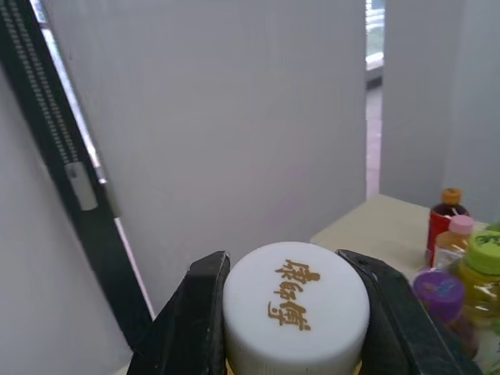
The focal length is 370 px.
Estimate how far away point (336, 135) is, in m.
0.88
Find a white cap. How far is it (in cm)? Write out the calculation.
Location: (297, 301)
Endpoints: (225, 322), (367, 322)
Span in pixels = 367 - 225 = 142 px
Physical span: about 2.8 cm
Distance = focal length * physical span / span in pixels = 370 * 2.8 / 142 = 7.3 cm
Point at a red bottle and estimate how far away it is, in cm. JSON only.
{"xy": [441, 213], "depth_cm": 59.7}
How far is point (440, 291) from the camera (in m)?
0.25
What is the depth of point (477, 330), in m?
0.29
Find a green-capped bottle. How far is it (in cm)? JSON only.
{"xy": [497, 293], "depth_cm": 27.8}
